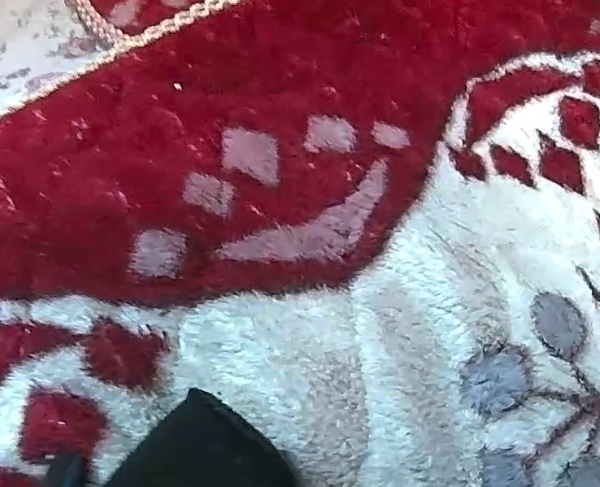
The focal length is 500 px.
Q1. How far is the surface at (76, 465) from where the picture was taken?
Options: 32 millimeters | 100 millimeters | 69 millimeters | 47 millimeters
A1. 100 millimeters

Q2. How far is the surface at (134, 334) from where the picture was taken?
Options: 131 millimeters | 91 millimeters
A2. 131 millimeters

Q3. How far is the surface at (500, 167) from where the picture was taken?
Options: 411 millimeters | 209 millimeters
A3. 209 millimeters

Q4. How far is the surface at (322, 103) from where the picture was taken?
Options: 432 millimeters | 205 millimeters | 141 millimeters | 298 millimeters
A4. 205 millimeters

